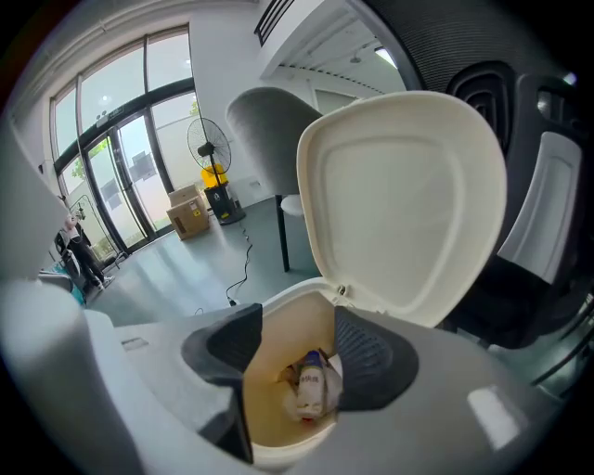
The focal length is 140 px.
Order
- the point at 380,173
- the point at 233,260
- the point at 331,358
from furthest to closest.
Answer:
the point at 233,260 → the point at 331,358 → the point at 380,173

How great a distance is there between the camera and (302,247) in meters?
1.06

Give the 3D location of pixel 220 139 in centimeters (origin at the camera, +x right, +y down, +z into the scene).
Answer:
(-117.9, -147.8, 171.0)

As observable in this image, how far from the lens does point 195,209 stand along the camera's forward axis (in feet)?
5.61

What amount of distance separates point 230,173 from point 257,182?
51.6cm

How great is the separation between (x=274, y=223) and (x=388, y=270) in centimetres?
151.0

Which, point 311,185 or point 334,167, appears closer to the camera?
point 334,167

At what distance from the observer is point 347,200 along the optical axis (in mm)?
142

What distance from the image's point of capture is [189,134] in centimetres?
184.3

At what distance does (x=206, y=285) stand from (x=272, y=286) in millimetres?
507

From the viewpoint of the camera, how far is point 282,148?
0.946ft

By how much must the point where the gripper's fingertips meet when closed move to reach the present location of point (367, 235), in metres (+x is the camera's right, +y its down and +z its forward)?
(0.080, -0.055, 0.033)

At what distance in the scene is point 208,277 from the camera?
92.3cm

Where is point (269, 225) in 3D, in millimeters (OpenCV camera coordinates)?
(-319, -123, 1535)

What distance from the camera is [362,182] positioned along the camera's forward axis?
4.59 inches

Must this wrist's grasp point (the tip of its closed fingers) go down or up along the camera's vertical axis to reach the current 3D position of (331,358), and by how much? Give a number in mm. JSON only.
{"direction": "down", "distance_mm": 328}

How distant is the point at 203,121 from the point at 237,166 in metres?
1.06

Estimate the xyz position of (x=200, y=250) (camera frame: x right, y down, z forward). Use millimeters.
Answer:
(-1069, 152, 1340)

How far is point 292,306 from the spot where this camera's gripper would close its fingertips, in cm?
14.8

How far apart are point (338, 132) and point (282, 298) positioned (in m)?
0.24

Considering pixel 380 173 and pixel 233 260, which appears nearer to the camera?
pixel 380 173

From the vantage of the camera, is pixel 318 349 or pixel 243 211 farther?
pixel 243 211

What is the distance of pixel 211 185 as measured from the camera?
7.020 ft

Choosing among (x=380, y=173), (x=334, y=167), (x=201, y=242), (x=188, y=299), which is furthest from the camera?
(x=201, y=242)

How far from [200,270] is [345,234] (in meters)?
1.26

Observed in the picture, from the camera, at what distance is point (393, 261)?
123mm

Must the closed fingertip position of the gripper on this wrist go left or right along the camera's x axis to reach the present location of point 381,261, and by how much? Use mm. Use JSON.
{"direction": "right", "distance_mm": 96}
